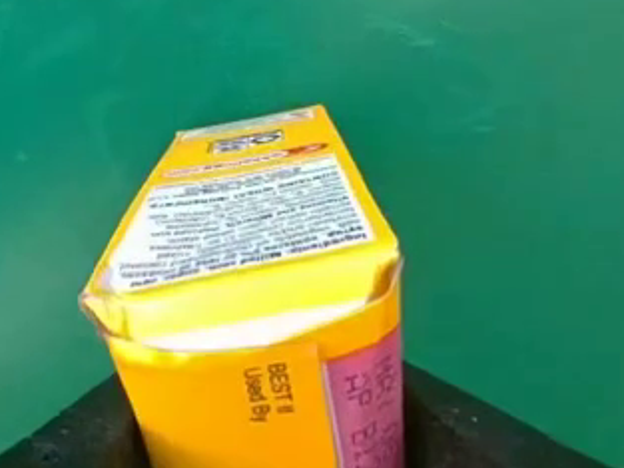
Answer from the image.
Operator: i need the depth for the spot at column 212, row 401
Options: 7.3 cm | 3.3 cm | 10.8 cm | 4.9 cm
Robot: 7.3 cm
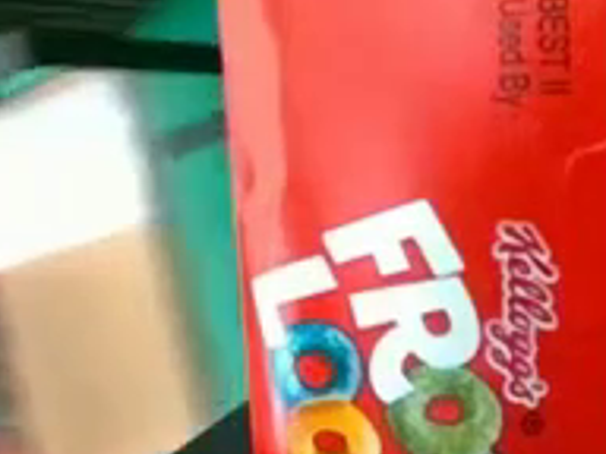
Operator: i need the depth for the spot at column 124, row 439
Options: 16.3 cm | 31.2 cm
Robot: 31.2 cm
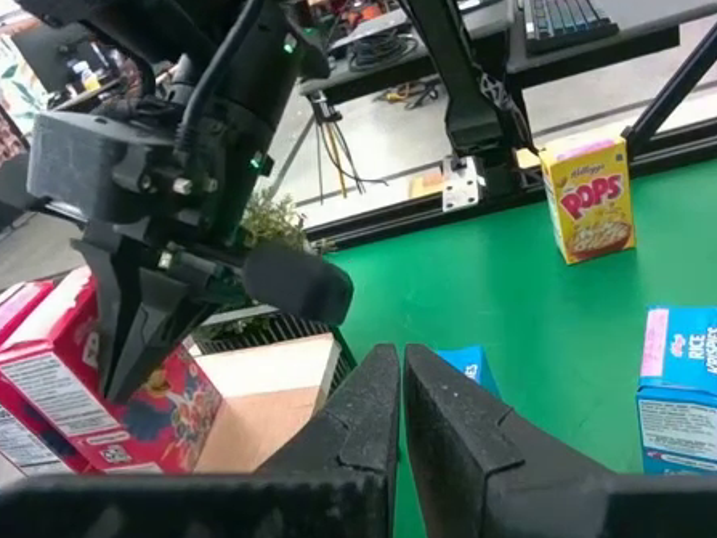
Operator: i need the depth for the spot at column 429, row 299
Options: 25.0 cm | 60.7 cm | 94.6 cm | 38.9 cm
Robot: 60.7 cm
